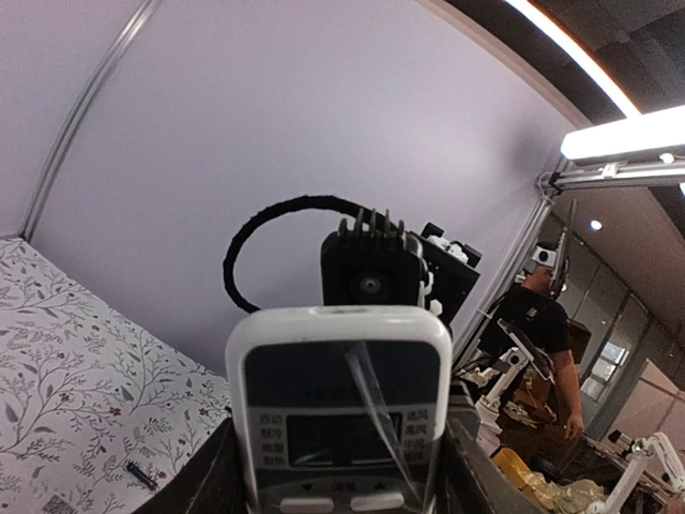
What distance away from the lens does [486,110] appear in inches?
29.15

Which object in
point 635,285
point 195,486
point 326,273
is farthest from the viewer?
point 635,285

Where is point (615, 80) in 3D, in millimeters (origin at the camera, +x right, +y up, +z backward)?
(1569, 972, -1506)

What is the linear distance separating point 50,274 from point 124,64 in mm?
486

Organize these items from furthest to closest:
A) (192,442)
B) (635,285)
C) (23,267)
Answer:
1. (635,285)
2. (23,267)
3. (192,442)

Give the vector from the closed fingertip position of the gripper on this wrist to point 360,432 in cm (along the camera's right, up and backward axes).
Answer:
(0.5, 0.8, 1.3)

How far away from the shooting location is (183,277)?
712mm

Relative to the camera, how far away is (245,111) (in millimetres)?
695

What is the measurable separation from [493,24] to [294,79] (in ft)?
6.849

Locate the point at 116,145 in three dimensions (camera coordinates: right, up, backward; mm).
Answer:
(-487, 233, -672)

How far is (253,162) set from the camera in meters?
0.708

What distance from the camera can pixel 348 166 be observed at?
2.390ft

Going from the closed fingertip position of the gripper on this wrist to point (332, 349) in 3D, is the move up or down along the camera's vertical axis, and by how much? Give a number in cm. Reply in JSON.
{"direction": "up", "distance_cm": 3.0}

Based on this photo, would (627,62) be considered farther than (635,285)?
No

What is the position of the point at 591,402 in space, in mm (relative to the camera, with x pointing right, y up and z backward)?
(3411, -2030, -3859)

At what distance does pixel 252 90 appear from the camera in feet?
2.270

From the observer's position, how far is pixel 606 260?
3.841m

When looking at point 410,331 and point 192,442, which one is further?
point 192,442

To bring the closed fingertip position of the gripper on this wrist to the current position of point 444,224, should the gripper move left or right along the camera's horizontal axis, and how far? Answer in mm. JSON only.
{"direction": "right", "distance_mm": 224}

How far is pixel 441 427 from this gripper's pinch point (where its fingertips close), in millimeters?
28

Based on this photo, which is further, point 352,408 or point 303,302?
point 303,302

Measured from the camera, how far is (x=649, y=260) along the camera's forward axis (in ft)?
10.459

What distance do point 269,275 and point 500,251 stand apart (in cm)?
51.2

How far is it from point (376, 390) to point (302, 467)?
27mm

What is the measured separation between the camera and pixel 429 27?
27.92 inches

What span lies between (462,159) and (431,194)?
109mm

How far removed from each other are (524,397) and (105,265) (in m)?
3.977
